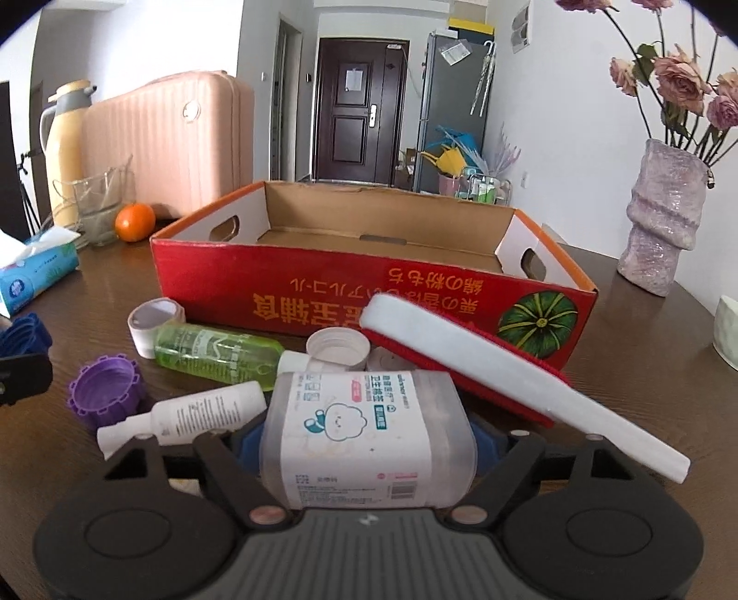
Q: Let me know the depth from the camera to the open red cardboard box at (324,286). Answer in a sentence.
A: The depth is 21.8cm.
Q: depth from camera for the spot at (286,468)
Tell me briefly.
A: Roughly 10.6cm from the viewpoint.
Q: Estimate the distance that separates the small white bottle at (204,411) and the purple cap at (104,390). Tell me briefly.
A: About 9.2cm.
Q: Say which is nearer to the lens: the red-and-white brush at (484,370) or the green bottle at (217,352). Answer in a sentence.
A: Pretty sure it's the red-and-white brush.
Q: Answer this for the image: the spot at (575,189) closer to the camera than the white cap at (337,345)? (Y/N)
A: N
